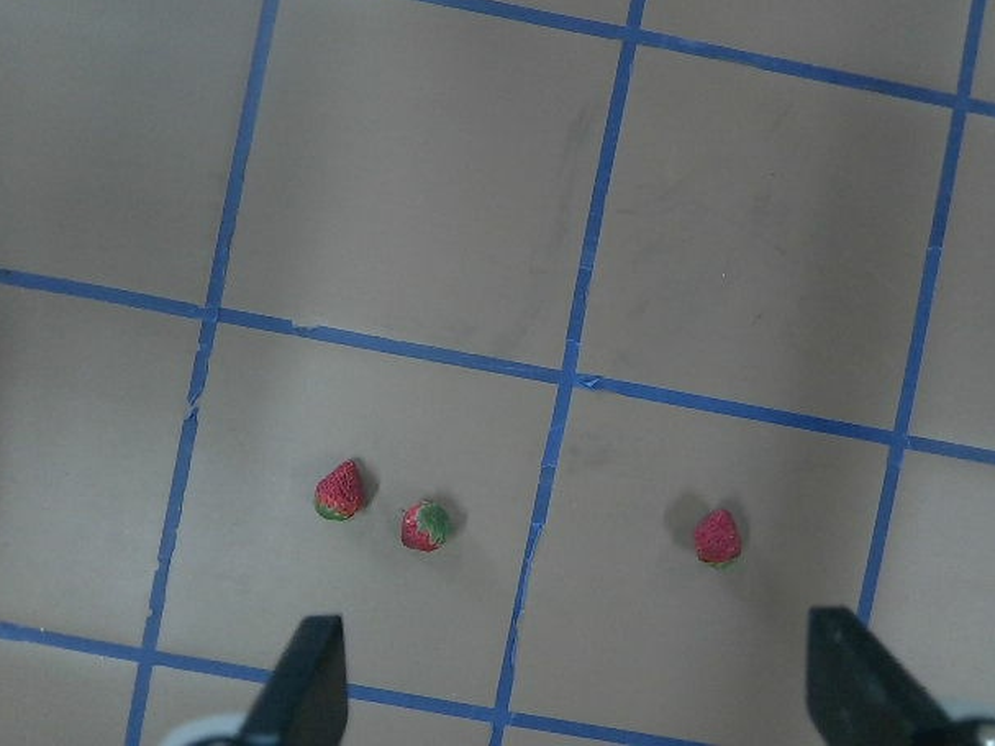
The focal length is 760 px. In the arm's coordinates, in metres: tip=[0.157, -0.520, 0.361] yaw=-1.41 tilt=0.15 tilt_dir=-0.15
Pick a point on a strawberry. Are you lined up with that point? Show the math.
Strawberry: pixel (338, 492)
Going straight down, the gripper lands at: (513, 461)
Offset right in the picture ≈ -0.117 m
Offset up in the picture ≈ -0.016 m
Picture right, in the arm's axes = (cos(yaw), sin(yaw)) = (cos(-1.41), sin(-1.41)) = (0.160, -0.987)
Picture up, in the arm's axes = (-sin(yaw), cos(yaw)) = (0.987, 0.160)
Move = offset right × picture right + offset up × picture up = -0.117 × (0.160, -0.987) + (-0.016) × (0.987, 0.160) = (-0.035, 0.113) m
Target = tip + move = (0.157, -0.520) + (-0.035, 0.113) = (0.122, -0.407) m
Distance to move = √((-0.035)² + 0.113²) = 0.118 m
Lined up (within 0.02 m)? 0.118 ≥ 0.02, so no
